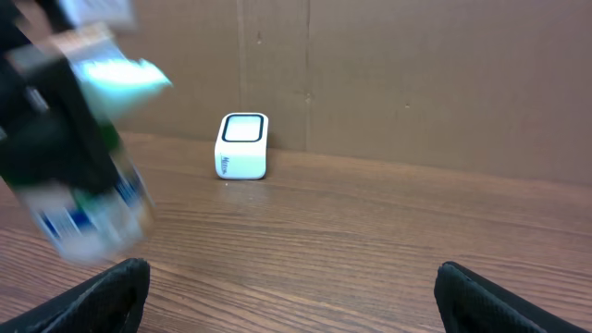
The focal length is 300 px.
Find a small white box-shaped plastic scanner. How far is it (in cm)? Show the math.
Location: (241, 142)
Endpoints: (215, 146), (265, 146)
Span in pixels = 265 - 215 = 50 px
Real span ≈ 8.7 cm
Depth = focal length × real span / span in pixels = 300 × 8.7 / 50 = 52.2 cm
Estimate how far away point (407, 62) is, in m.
0.53
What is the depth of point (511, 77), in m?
0.49
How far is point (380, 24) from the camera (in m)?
0.52
